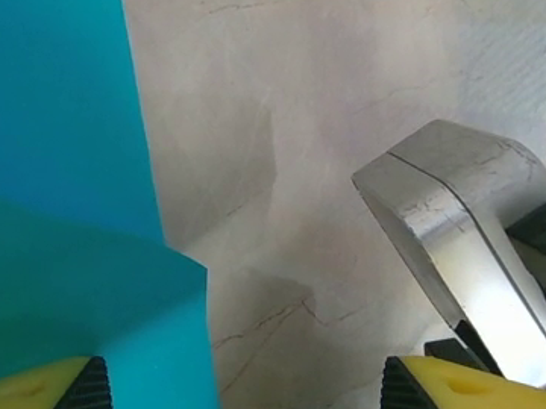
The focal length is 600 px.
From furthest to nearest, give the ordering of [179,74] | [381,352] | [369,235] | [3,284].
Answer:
[381,352] > [369,235] > [179,74] > [3,284]

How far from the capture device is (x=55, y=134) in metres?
0.080

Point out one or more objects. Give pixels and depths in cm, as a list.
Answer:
- marble table [398, 23]: 15.6 cm

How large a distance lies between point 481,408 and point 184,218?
0.058 meters

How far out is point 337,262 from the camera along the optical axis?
6.16 inches

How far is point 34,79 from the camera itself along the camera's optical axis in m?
0.076

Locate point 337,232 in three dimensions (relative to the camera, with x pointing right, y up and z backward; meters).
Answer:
(0.016, -0.007, -0.153)

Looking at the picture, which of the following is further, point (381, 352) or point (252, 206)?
point (381, 352)

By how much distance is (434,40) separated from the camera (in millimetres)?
175

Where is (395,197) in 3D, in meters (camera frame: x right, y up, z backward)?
(0.019, 0.001, -0.096)

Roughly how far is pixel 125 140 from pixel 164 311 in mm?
32

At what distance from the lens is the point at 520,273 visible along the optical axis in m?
0.090

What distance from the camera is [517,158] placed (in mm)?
90

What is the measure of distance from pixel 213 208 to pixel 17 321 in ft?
0.141

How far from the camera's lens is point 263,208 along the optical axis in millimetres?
126

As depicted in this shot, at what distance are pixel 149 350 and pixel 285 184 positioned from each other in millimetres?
48

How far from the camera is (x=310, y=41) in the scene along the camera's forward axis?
12.8 cm

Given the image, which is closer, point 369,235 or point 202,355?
point 202,355
